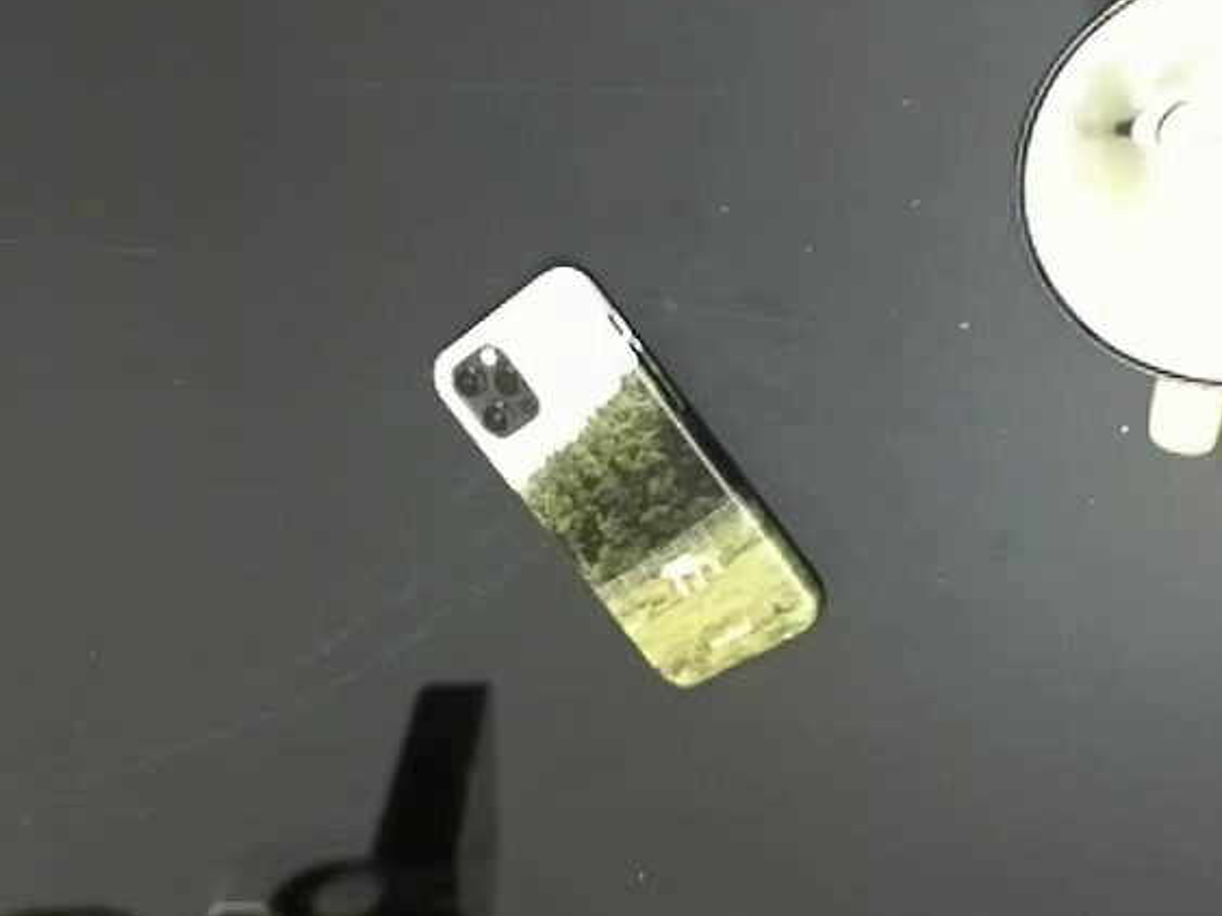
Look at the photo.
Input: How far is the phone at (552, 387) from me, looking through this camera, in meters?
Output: Maybe 0.548 meters.
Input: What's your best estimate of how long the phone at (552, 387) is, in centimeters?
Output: 15.2 centimeters or so.
